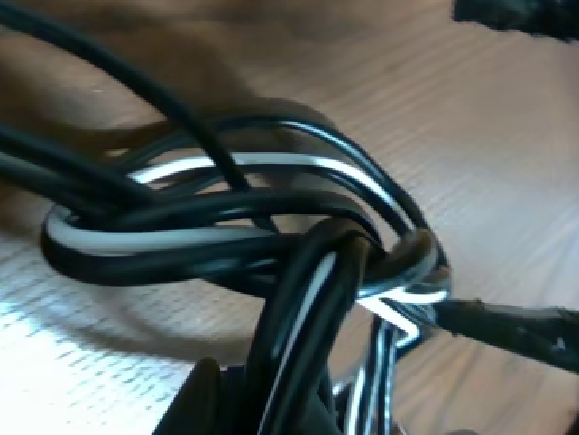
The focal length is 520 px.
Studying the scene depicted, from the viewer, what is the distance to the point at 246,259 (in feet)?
0.306

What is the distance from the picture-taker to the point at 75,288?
0.122 metres

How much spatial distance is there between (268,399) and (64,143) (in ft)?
0.247

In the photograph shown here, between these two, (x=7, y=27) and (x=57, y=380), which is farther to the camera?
(x=57, y=380)

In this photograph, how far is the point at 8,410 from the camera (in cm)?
11.6

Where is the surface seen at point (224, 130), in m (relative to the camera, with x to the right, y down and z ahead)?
(-0.018, -0.024, 0.142)

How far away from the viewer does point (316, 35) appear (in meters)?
0.162

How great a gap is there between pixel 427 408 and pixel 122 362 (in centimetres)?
18.0

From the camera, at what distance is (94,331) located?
5.04 inches

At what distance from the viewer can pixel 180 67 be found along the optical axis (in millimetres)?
130

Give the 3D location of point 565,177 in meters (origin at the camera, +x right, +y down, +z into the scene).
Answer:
(0.170, -0.025, 0.333)

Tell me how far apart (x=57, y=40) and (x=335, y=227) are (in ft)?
0.234

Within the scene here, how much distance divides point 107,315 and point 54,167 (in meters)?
0.049

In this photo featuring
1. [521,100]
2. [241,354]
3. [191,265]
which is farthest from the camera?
[521,100]

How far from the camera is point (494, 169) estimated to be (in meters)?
0.264

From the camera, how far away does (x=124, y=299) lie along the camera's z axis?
0.434 feet

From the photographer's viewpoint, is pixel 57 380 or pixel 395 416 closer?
pixel 57 380

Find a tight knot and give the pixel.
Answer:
(245, 221)
